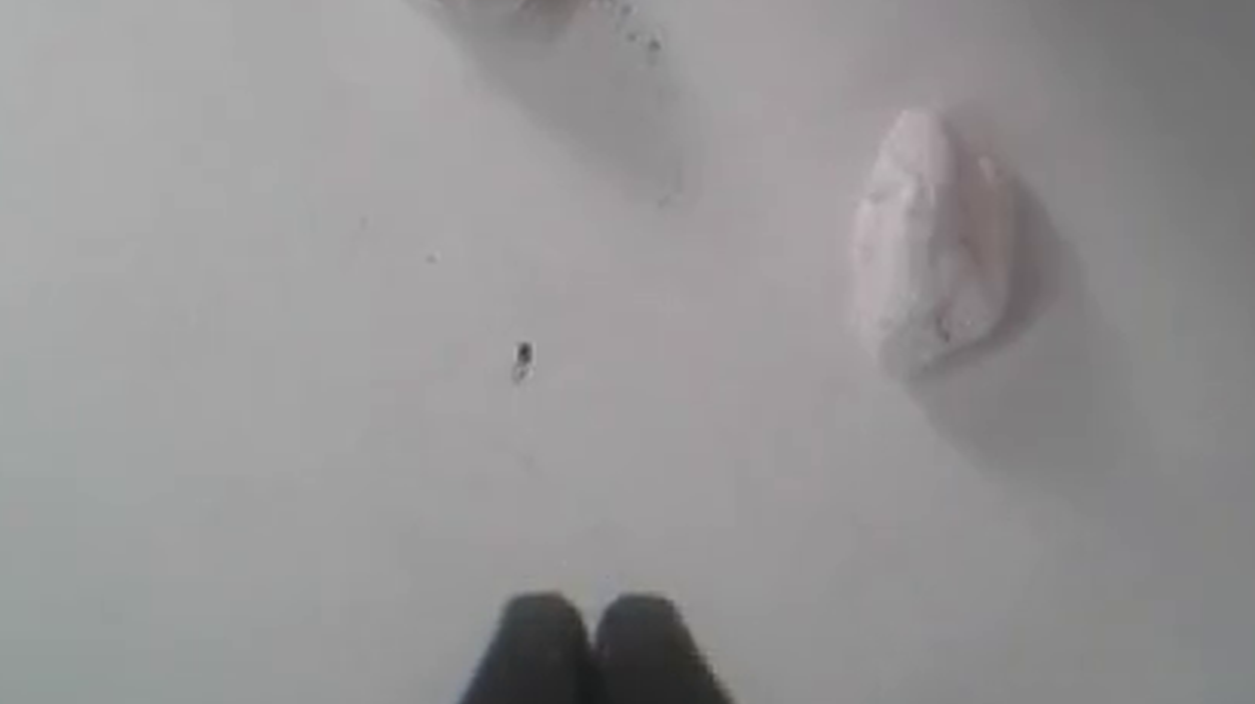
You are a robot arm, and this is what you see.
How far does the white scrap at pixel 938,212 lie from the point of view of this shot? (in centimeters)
I'd estimate 18.3 cm.
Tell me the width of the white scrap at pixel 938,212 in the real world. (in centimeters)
Approximately 1.9 cm.
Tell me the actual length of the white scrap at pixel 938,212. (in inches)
Somewhere around 1.2 in.
